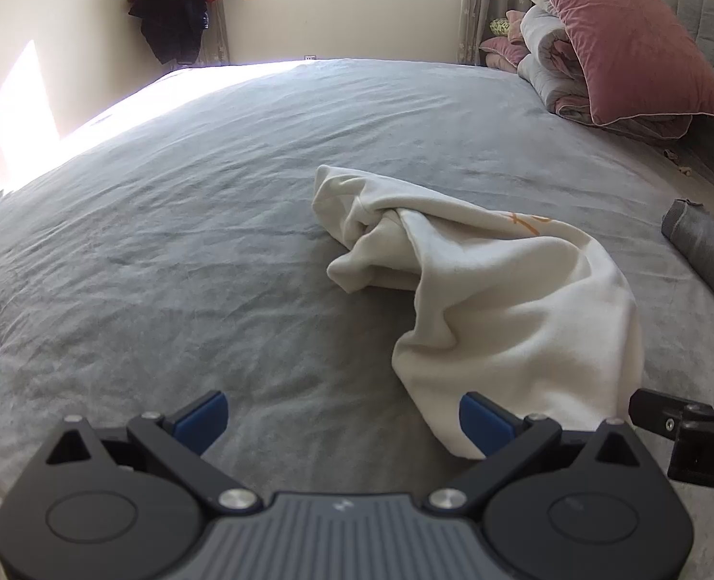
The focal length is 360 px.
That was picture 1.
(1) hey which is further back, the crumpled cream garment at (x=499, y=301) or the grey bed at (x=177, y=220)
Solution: the grey bed
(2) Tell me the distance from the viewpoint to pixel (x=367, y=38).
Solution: approximately 1.956m
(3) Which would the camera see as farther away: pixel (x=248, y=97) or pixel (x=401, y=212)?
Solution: pixel (x=248, y=97)
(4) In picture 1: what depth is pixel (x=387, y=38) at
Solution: approximately 1.939m
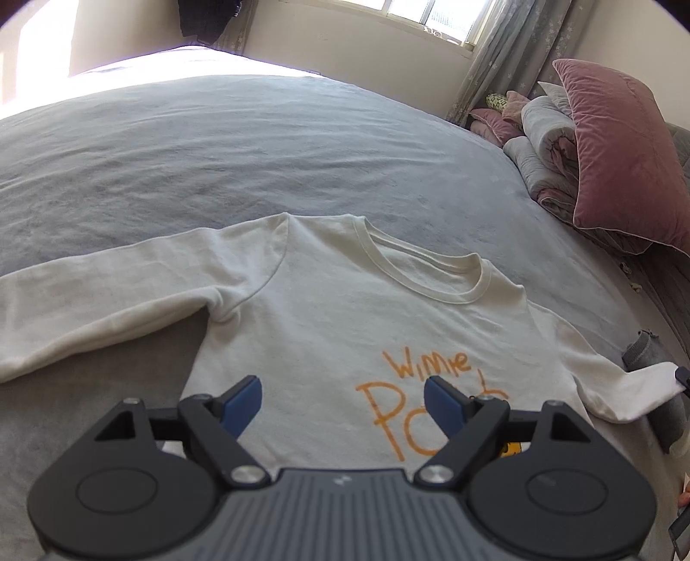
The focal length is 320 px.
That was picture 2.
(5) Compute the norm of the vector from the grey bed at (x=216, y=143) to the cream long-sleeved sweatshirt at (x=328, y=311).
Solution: approximately 0.317m
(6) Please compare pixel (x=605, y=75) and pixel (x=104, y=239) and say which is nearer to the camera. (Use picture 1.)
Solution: pixel (x=104, y=239)
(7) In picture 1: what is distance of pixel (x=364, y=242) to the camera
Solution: approximately 0.253m
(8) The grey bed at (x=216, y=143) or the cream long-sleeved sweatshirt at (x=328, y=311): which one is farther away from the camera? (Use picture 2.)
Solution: the grey bed
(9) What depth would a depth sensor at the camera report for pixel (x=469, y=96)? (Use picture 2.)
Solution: approximately 1.697m
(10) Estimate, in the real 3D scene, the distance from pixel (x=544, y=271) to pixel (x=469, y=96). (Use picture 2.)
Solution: approximately 1.909m
